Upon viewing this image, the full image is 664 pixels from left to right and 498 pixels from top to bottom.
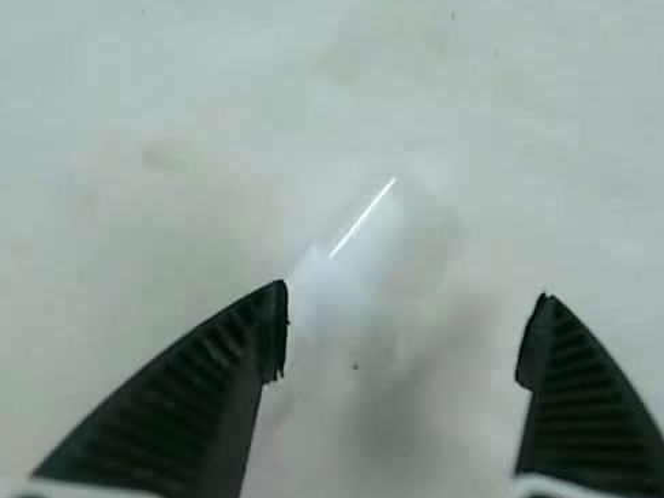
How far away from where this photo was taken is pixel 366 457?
174 millimetres

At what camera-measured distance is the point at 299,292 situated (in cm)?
16.7

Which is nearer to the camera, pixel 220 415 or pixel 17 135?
pixel 220 415

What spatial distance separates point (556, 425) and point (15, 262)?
0.547 ft

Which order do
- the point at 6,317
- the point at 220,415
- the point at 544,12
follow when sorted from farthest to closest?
the point at 6,317, the point at 544,12, the point at 220,415

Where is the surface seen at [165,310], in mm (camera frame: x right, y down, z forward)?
(-49, 18, 181)

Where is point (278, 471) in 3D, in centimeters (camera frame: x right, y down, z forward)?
(-1.6, 6.6, 18.3)

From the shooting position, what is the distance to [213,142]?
0.544ft

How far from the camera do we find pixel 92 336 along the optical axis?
0.19 meters

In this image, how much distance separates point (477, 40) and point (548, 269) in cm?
5.7

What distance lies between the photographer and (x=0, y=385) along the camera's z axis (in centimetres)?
20.3

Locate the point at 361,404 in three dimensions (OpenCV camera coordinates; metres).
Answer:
(0.008, 0.043, 0.170)

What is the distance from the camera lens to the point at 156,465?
0.288 ft

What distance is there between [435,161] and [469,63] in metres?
0.02

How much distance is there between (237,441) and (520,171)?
89mm

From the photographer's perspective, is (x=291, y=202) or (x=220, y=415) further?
(x=291, y=202)

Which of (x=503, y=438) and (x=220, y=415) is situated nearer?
(x=220, y=415)

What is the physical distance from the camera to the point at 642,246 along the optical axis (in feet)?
0.47

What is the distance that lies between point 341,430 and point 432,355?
0.04 metres

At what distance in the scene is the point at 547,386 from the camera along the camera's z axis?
101 millimetres

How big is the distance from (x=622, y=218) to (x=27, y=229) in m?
0.17

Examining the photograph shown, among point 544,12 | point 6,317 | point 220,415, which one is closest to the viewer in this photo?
point 220,415

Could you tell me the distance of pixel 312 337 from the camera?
0.17 meters
